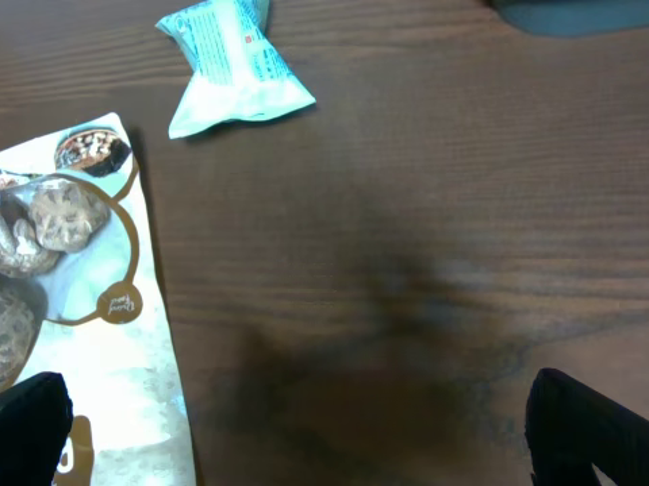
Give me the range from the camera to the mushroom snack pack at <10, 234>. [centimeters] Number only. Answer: 22.6
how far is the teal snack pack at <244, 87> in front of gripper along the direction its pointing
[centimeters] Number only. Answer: 19.9
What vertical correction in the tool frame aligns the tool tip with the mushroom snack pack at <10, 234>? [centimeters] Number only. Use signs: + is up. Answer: -2.3
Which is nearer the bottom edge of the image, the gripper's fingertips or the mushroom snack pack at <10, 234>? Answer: the gripper's fingertips
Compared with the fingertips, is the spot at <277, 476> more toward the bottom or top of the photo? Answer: bottom
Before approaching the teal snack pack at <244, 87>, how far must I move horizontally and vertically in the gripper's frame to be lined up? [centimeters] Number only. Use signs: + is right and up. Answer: [-1.9, 4.2]
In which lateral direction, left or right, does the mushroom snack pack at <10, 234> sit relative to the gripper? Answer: left
